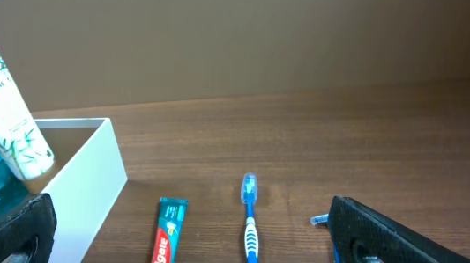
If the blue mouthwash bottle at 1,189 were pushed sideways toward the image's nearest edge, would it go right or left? left
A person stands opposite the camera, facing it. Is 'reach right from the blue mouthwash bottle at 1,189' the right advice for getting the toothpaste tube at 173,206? no
